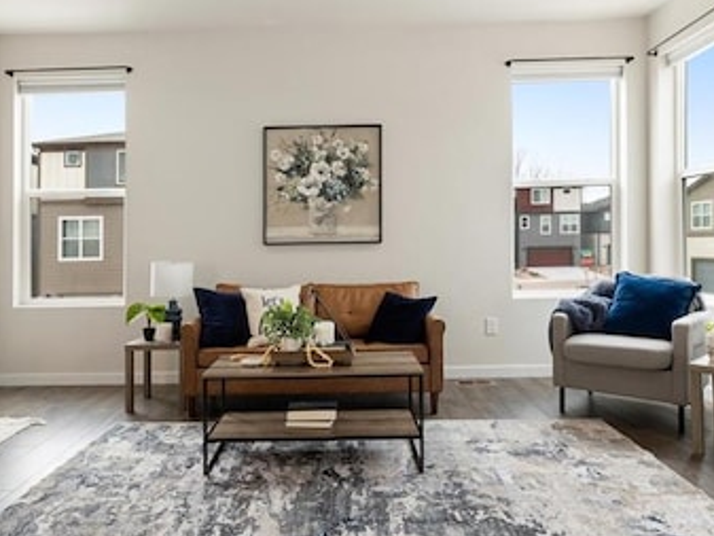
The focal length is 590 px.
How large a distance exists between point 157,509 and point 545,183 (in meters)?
3.76

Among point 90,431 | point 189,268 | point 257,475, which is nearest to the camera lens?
point 257,475

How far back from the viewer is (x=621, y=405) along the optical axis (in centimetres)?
396

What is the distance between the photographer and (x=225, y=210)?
462cm

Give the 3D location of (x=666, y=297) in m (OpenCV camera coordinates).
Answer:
(1.91, 0.18, 3.73)

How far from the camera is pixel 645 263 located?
4732 millimetres

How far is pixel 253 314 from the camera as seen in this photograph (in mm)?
4119

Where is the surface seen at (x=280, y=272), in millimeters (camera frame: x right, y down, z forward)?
(-614, 27, 4656)

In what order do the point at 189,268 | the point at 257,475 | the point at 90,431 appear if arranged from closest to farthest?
the point at 257,475
the point at 90,431
the point at 189,268

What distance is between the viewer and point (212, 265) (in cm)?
464

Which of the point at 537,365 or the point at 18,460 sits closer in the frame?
the point at 18,460

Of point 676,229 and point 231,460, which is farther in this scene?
point 676,229

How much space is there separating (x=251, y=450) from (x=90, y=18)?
10.9 ft

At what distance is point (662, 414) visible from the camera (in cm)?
379

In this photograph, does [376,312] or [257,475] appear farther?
[376,312]

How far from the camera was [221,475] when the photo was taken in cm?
275

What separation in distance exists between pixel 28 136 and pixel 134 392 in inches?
90.6

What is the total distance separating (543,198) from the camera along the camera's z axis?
483 cm

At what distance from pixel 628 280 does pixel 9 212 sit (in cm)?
466

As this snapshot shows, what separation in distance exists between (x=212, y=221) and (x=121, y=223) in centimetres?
79

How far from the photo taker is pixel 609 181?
15.8 feet

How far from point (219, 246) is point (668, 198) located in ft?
11.4

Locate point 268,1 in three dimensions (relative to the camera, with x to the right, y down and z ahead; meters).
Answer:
(-0.63, -1.88, 4.03)
